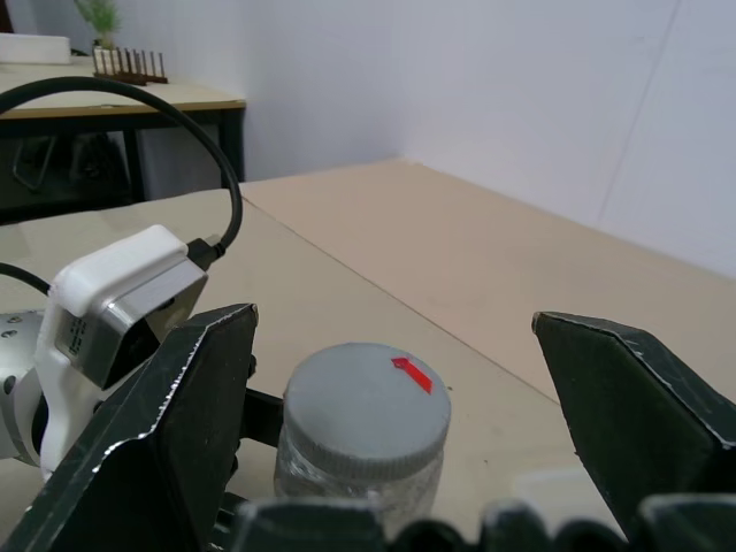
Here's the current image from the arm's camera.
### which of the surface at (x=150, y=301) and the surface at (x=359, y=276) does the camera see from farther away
The surface at (x=359, y=276).

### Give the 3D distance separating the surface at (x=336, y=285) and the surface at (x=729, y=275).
About 52.6 cm.

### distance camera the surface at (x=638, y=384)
About 6.9 cm.

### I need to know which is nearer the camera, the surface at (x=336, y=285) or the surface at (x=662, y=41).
The surface at (x=336, y=285).

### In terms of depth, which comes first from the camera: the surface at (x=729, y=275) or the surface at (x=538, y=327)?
The surface at (x=538, y=327).

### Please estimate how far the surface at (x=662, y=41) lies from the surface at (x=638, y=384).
About 67.7 cm.

